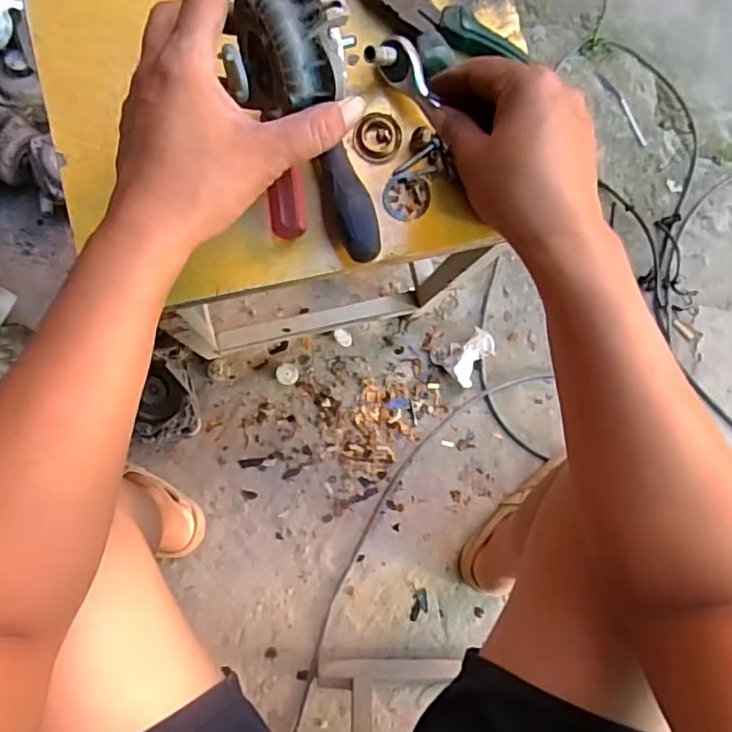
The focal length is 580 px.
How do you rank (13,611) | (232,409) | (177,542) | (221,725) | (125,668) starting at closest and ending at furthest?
(13,611)
(125,668)
(221,725)
(177,542)
(232,409)

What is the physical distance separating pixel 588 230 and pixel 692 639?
20.0 cm

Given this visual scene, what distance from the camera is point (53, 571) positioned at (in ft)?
0.880

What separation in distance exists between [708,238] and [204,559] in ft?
2.830

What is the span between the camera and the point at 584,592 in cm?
37.2

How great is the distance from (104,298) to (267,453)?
0.551 metres

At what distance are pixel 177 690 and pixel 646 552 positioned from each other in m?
0.294

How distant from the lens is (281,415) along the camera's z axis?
0.795m

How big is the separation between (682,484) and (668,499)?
0.034ft

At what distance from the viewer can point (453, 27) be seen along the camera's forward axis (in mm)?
400

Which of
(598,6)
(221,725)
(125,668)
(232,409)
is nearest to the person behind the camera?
(125,668)

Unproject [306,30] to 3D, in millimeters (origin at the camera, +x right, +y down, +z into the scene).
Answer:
(-28, -160, 277)

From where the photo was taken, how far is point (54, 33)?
37.4 cm

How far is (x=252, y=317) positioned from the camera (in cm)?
81.4

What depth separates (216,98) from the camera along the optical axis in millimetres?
280

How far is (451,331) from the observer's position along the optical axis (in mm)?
847

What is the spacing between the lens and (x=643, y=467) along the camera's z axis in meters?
0.292

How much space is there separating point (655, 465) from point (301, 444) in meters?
0.560

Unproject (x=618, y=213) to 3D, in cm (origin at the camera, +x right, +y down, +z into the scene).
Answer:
(37.8, -22.8, 87.0)

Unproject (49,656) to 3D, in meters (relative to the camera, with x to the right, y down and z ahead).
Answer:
(-0.151, 0.139, 0.277)

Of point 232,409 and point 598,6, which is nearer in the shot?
point 232,409

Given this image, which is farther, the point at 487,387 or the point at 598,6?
the point at 598,6

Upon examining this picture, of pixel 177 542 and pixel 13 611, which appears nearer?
pixel 13 611
